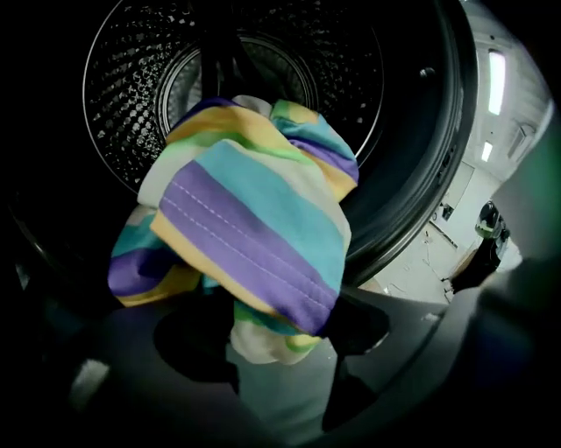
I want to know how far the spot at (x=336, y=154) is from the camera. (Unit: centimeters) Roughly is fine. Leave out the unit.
12

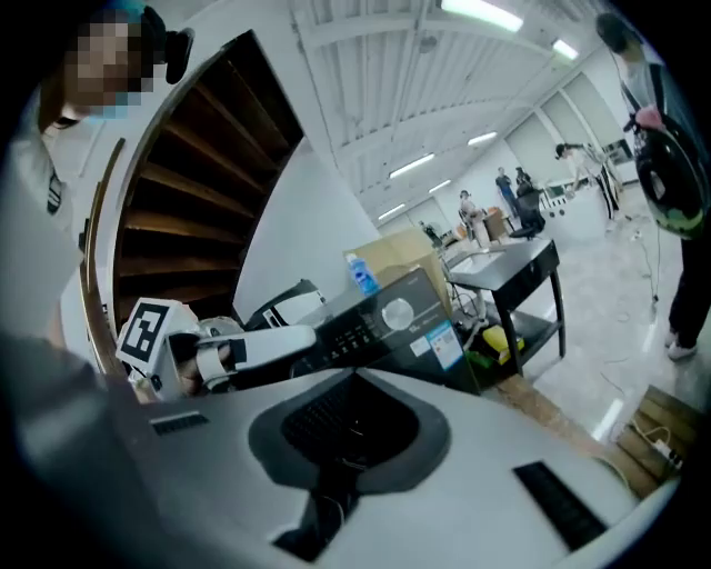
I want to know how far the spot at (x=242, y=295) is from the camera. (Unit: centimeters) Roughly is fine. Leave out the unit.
157

